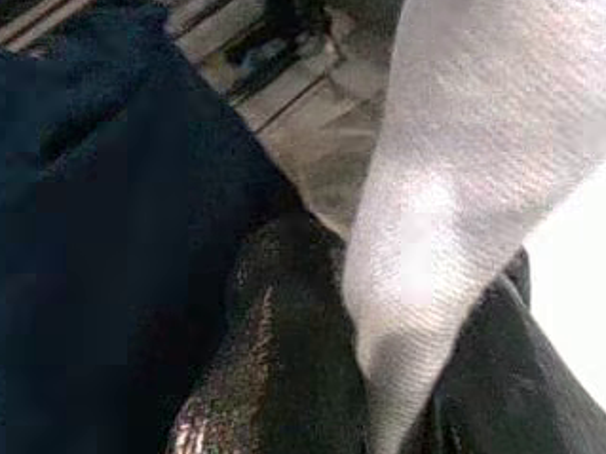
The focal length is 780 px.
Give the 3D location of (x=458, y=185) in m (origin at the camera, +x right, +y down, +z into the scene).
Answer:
(0.012, -0.003, 0.060)

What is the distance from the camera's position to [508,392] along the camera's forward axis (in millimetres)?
60

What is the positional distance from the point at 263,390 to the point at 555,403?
0.075 feet

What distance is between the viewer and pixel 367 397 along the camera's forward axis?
6.4cm

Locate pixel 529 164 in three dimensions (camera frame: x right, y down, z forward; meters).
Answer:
(0.018, -0.005, 0.059)

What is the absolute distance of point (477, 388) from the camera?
6.1cm

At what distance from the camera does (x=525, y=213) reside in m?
0.061

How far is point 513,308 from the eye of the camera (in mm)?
66

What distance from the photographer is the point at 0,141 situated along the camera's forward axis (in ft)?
0.910

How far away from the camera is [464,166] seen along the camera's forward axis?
0.060 m

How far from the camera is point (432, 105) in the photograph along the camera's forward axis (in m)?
0.061

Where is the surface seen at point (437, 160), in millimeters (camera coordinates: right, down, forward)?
(11, -5, 61)

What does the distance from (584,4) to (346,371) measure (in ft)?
0.110

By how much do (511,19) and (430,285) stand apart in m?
0.022

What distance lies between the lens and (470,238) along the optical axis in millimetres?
61

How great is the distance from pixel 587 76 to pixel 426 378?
0.027m
